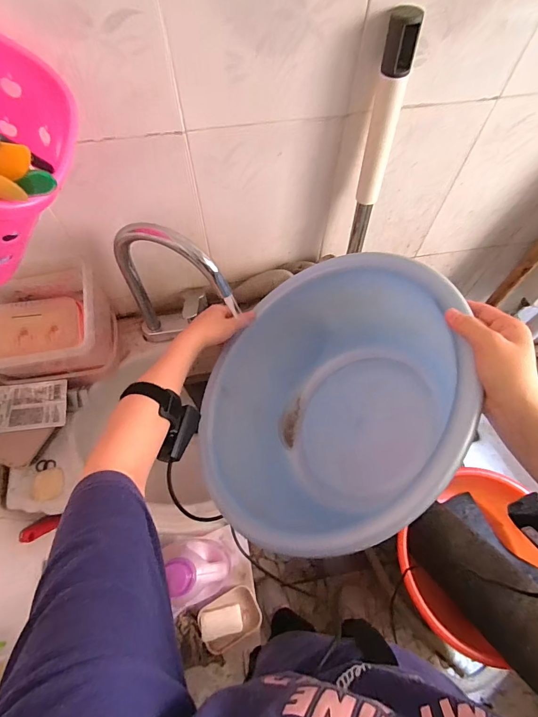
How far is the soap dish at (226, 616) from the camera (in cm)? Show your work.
Edge pixels: (201, 637), (258, 603)
Actual span: about 14.6 cm
Span in the image = sqrt((258 - 201)^2 + (637 - 603)^2) = 66 px
Focal length: about 370 px
Depth = focal length * actual span / span in the image = 370 * 14.6 / 66 = 81.8 cm
